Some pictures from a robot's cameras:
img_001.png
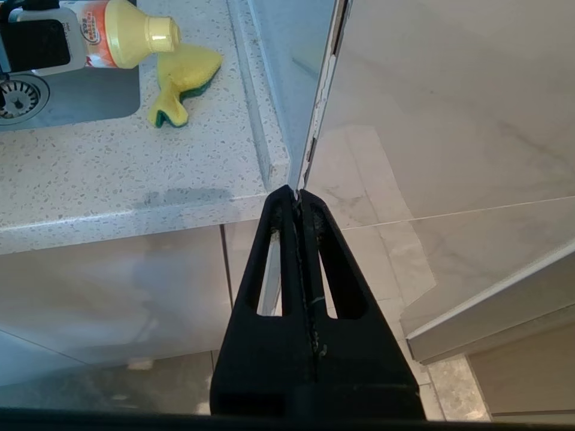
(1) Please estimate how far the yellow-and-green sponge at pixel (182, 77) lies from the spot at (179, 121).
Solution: About 45 millimeters.
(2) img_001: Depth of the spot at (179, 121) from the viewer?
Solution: About 315 millimeters.
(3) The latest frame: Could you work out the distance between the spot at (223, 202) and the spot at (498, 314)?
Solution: About 637 millimeters.
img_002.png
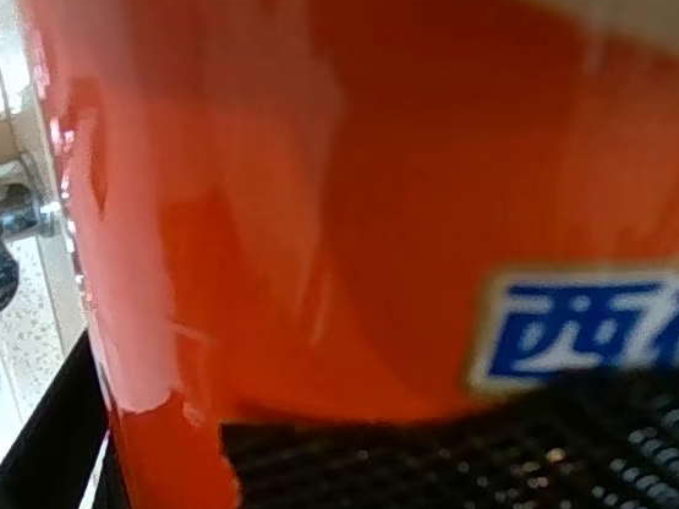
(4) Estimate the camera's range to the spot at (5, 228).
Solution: About 413 millimeters.
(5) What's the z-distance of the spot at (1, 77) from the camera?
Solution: About 447 millimeters.
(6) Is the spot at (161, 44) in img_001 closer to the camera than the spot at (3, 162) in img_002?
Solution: Yes.
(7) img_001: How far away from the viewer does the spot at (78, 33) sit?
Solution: About 270 millimeters.
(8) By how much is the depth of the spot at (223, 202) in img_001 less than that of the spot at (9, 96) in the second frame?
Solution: 156 millimeters.
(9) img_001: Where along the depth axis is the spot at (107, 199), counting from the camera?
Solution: About 288 millimeters.
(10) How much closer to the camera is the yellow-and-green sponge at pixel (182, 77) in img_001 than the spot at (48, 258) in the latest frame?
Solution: 184 millimeters.
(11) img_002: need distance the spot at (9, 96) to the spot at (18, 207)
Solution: About 73 millimeters.
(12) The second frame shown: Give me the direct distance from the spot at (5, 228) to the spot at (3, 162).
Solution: About 56 millimeters.
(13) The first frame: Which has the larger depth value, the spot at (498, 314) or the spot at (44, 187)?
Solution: The spot at (498, 314).
